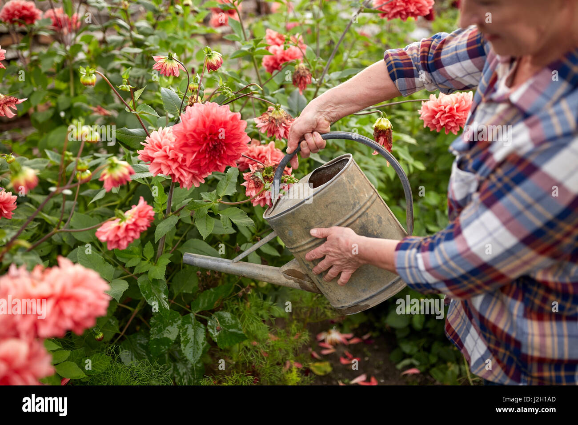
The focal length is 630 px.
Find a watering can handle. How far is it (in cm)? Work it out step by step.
Position in the image: (367, 144)
Edges: (288, 153), (408, 182)
Apparent span = sqrt((408 - 288)**2 + (182 - 153)**2) = 123 px
True span ~ 27.3 cm
Depth = focal length * true span / apparent span = 630 * 27.3 / 123 = 139.8 cm
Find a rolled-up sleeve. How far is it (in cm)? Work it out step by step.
Position in the image: (439, 62)
Edges: (389, 73), (487, 51)
Apparent span = sqrt((487 - 389)**2 + (73 - 51)**2) = 100 px
True span ~ 21.8 cm
Depth = focal length * true span / apparent span = 630 * 21.8 / 100 = 137.3 cm
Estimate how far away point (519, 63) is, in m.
1.124
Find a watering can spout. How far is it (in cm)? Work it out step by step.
Position in the image: (256, 271)
Edges: (182, 257), (320, 290)
Apparent span = sqrt((320 - 182)**2 + (290 - 257)**2) = 142 px
True span ~ 32.4 cm
Depth = focal length * true span / apparent span = 630 * 32.4 / 142 = 143.7 cm
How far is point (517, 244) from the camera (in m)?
1.050
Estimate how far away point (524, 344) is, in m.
1.143
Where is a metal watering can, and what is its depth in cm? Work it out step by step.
Position in the image: (327, 209)
Edges: (192, 265), (408, 182)
Apparent span = sqrt((408 - 192)**2 + (265 - 182)**2) = 231 px
True span ~ 50.8 cm
Depth = focal length * true span / apparent span = 630 * 50.8 / 231 = 138.5 cm
